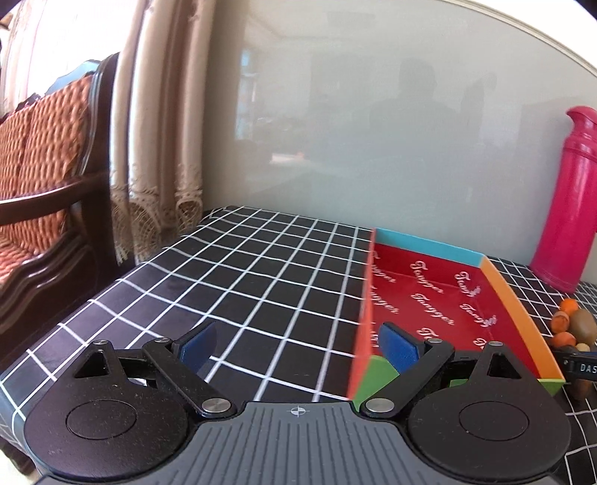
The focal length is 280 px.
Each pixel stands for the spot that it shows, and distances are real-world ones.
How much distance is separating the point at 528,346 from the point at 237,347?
0.257 meters

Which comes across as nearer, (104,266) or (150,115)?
(150,115)

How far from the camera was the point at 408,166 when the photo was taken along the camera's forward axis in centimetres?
49.5

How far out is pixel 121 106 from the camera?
407mm

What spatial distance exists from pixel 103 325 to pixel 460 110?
639 millimetres

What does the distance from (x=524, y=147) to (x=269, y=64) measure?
55.7cm

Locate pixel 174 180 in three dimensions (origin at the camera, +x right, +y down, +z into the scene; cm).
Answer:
(-26.8, -16.7, 54.6)

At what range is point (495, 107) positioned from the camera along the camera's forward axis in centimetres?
39.1

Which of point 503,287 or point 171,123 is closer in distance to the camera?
point 503,287

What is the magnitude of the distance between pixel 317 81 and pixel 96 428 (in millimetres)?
583

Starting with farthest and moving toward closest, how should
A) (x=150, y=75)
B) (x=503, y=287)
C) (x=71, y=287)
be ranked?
(x=71, y=287), (x=150, y=75), (x=503, y=287)

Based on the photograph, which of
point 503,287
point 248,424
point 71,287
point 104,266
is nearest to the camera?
point 248,424

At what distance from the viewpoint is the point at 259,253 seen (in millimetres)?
374

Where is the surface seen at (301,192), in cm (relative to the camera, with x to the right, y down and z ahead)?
(0.6, -13.4, 57.0)

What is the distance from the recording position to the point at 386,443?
0.047 m

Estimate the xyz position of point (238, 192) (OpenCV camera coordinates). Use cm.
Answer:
(-13.6, -14.5, 60.4)

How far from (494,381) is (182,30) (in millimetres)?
679

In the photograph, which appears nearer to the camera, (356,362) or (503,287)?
(356,362)

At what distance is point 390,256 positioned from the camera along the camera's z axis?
354 mm

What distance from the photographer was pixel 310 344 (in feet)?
0.749

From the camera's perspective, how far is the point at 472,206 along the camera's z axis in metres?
0.484

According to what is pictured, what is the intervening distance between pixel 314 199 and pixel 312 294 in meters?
0.315

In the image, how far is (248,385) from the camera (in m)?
0.181
